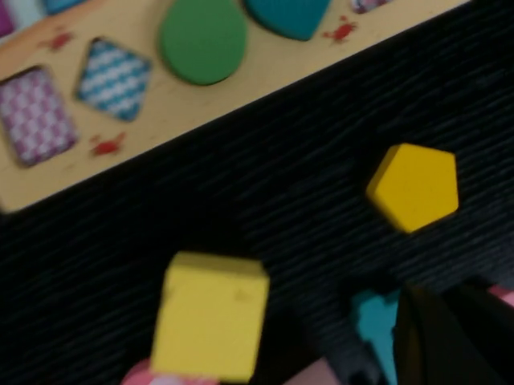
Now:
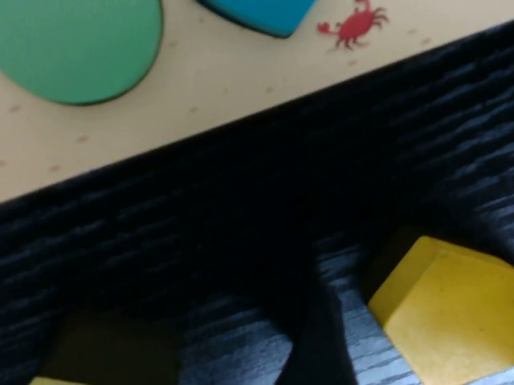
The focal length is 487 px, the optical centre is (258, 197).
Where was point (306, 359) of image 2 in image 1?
on the gripper
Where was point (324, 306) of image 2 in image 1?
on the gripper
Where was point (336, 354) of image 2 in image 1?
on the gripper
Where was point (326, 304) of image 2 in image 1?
on the gripper
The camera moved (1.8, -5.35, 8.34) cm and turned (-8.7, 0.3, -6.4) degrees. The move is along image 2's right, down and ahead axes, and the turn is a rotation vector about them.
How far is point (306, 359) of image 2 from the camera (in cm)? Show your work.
Same point in image 1: it moves with the camera, so can't triangulate
Estimated depth ≈ 8.1 cm
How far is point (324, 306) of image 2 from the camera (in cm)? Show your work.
Same point in image 1: it moves with the camera, so can't triangulate
Estimated depth ≈ 10.1 cm
